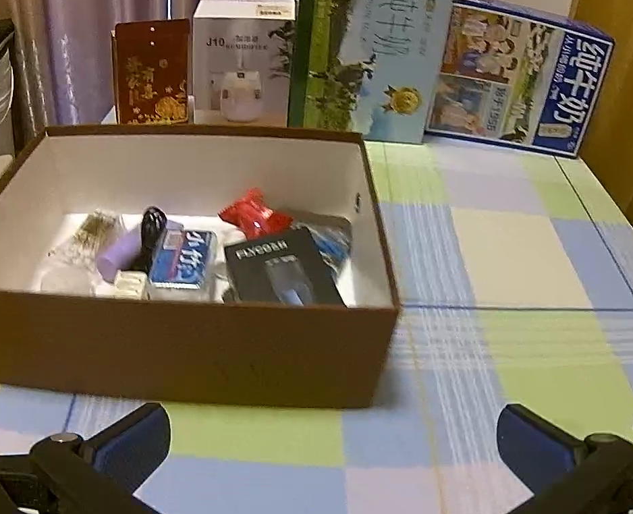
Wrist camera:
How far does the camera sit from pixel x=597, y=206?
It's 67.8 cm away.
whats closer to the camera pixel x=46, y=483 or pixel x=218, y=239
Going with pixel x=46, y=483.
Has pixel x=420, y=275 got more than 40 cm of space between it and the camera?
Yes
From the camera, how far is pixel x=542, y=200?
It's about 66.7 cm away.
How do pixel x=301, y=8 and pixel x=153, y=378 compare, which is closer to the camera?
The closer one is pixel x=153, y=378.
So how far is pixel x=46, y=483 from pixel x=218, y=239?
My estimate is 46.5 cm.
